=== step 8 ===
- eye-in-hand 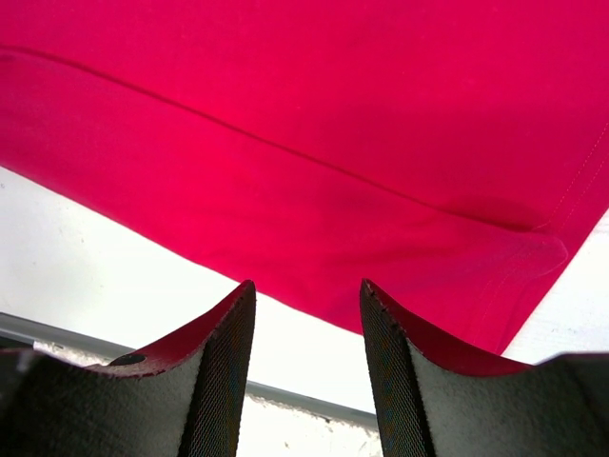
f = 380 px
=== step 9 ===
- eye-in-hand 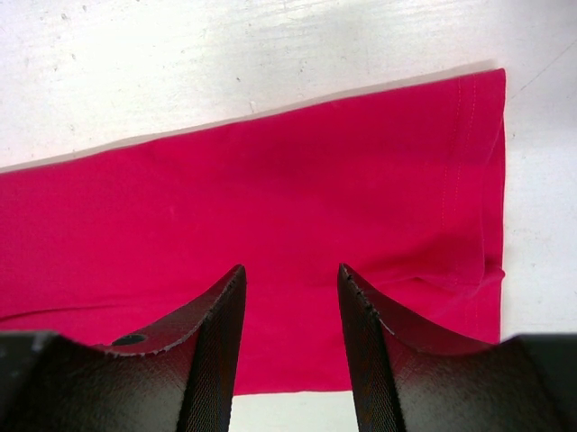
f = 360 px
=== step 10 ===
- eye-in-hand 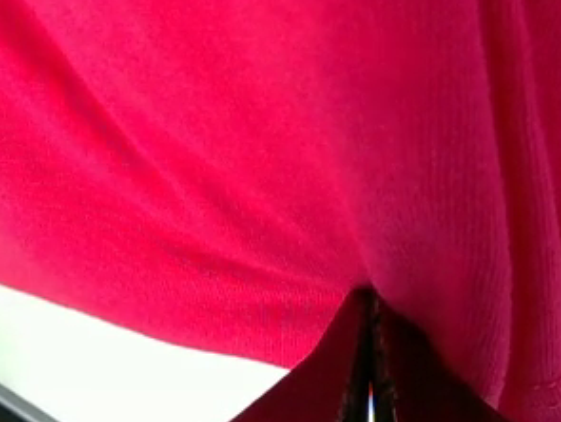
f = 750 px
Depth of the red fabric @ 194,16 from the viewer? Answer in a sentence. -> That's 11.8 cm.
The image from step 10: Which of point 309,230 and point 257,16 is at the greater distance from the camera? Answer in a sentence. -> Point 309,230 is deeper.
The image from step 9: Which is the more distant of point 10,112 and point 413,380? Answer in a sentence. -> That's point 10,112.
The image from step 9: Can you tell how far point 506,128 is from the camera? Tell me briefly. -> 19.2 cm or so.
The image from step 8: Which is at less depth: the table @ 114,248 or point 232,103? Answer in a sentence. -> Point 232,103 is in front.
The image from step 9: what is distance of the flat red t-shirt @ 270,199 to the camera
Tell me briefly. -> Estimated at 22.5 cm.
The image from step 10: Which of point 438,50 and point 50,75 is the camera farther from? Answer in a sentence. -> Point 50,75 is the farther one.
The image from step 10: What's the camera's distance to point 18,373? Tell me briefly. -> Around 41.5 cm.
